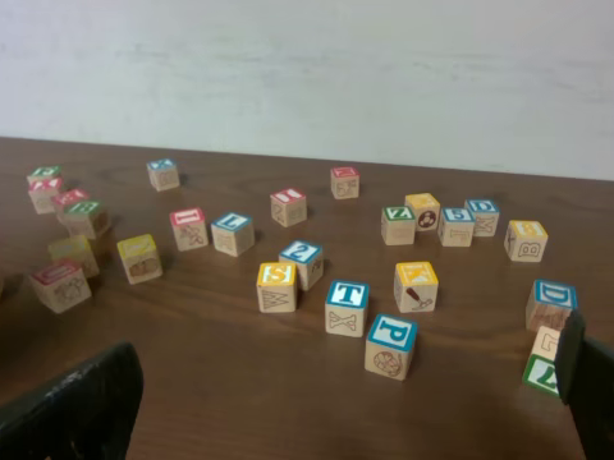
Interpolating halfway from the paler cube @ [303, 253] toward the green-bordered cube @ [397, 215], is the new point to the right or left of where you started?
Right
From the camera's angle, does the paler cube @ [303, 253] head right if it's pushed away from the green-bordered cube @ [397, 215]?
No
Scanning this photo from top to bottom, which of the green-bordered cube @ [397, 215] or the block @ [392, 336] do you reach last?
The block
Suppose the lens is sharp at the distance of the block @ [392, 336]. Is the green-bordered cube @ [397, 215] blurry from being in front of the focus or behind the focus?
Behind the focus
